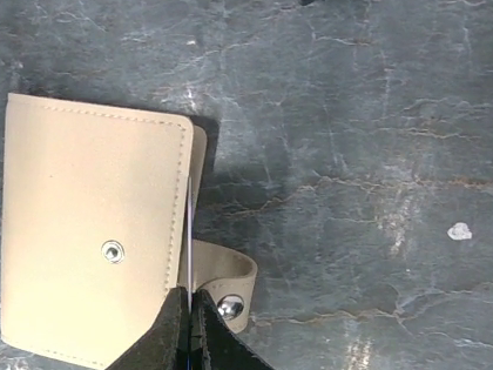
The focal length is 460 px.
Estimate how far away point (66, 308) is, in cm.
18.3
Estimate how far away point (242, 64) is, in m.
0.159
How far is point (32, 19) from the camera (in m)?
0.175
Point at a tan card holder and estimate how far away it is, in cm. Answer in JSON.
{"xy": [95, 175], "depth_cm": 16.7}
